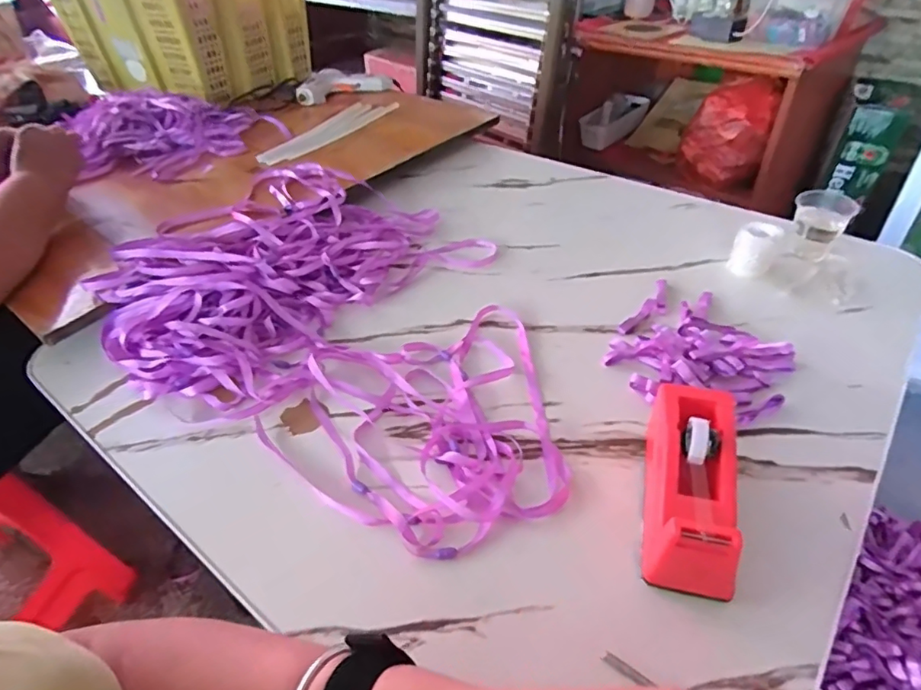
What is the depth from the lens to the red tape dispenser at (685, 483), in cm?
42.4
